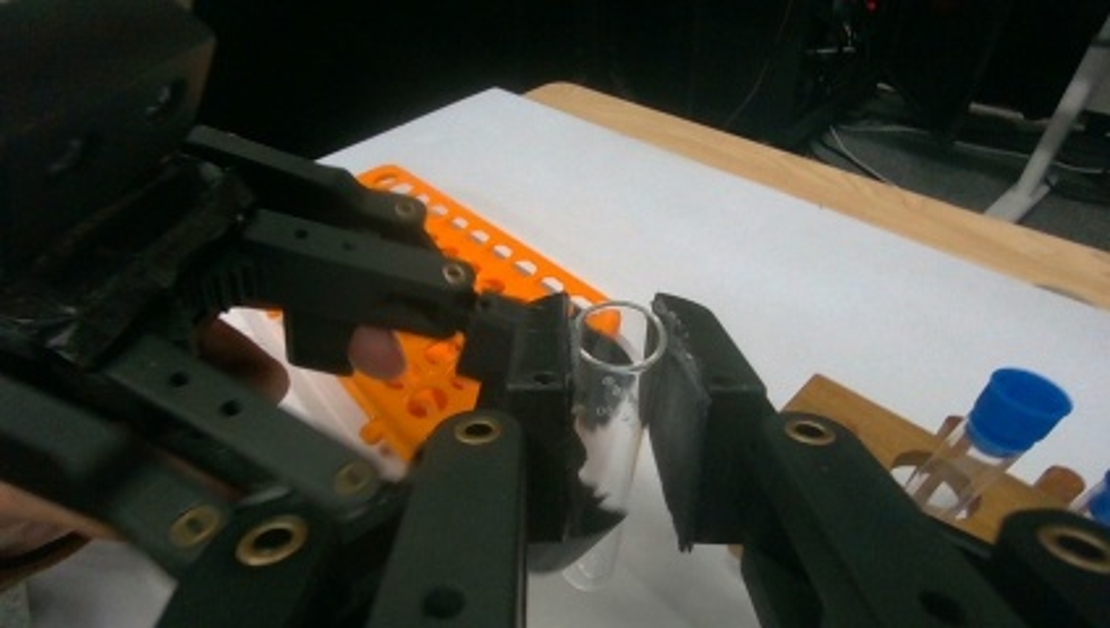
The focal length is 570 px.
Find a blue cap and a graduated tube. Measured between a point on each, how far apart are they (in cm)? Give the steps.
Blue cap: pixel (1022, 404), depth ≈ 13.5 cm
Graduated tube: pixel (606, 372), depth ≈ 8.7 cm
Difference across the image ≈ 10.5 cm
Depth difference = 13.5 - 8.7 = 4.8 cm
Distance = √(difference across the image² + depth difference²) = √(10.5² + 4.8²) = 11.5 cm
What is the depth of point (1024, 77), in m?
1.699
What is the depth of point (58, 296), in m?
0.097
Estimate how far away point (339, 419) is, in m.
0.309
